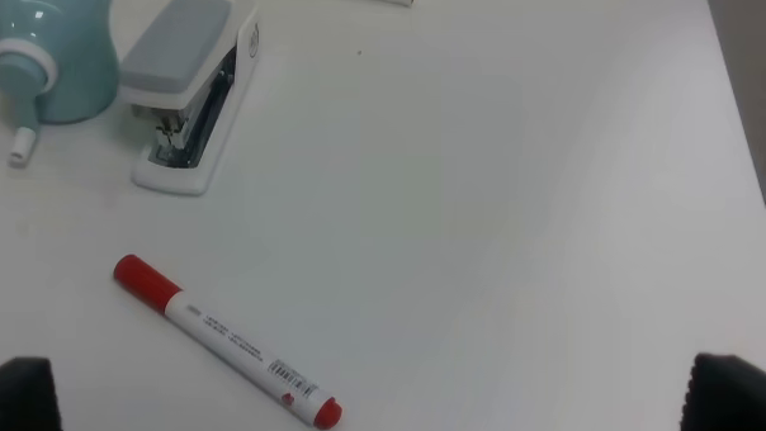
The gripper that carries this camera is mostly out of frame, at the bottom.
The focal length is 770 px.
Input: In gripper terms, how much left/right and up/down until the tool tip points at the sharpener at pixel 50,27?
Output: Left by 0.164 meters, up by 0.005 meters
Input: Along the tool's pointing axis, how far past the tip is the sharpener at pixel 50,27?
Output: 0.342 meters
